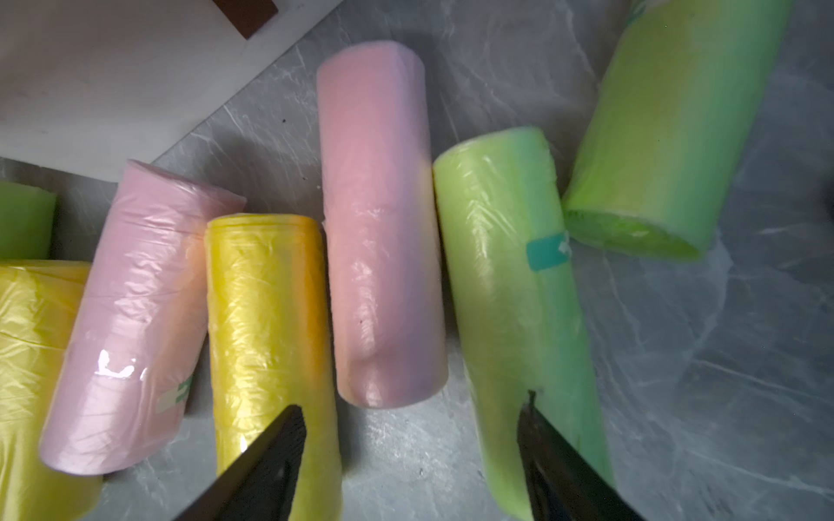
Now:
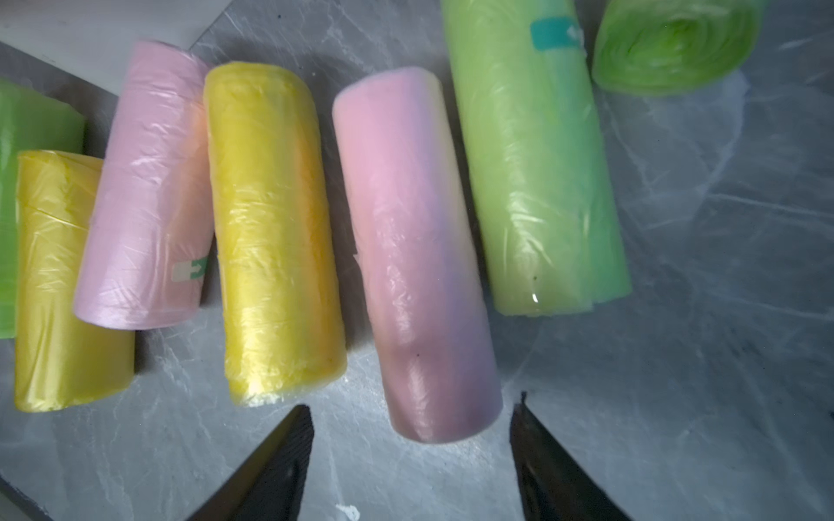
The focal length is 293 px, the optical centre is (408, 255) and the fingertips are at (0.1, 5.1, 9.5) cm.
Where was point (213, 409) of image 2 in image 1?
out of view
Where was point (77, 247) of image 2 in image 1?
[47, 372]
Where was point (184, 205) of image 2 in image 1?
[174, 336]
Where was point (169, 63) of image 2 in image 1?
[167, 197]
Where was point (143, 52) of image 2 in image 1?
[136, 180]
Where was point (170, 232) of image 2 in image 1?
[157, 367]
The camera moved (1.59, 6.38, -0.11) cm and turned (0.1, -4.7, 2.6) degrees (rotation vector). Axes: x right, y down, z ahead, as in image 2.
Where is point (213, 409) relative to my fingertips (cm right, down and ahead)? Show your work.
In image 1: out of view, so can't triangulate
Estimated depth ≈ 17.7 cm
Right of the camera ≈ -11.8 cm
Down from the camera ≈ 8.7 cm
From the fingertips = (right, down, depth) - fingertips = (-11.8, 8.7, 17.7) - (0.1, 5.1, 9.5) = (-11.9, 3.6, 8.2) cm
Between the fingers? no
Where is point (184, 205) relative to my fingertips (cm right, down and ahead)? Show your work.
In image 1: (174, 336)
Lens distortion: small
Corrected for the turn = (174, 336) rotated by (-0.1, 4.7, -2.6) degrees = (215, 341)
Parallax in y = 341 - 205 = 136 px
Pixels from centre = 341 - 255 = 86 px
Depth = (focal length · move down - pixels from centre · move ahead) / parallax = (293 · 6.38 - 86 · (-0.11)) / 136 = (1869.34 - (-9.46)) / 136 = 1878.8 / 136 = 13.8 cm
Right of the camera ≈ -10.6 cm
Down from the camera ≈ -2.2 cm
From the fingertips = (right, down, depth) - fingertips = (-10.6, -2.2, 13.8) - (0.1, 5.1, 9.5) = (-10.7, -7.3, 4.3) cm
Between the fingers? no
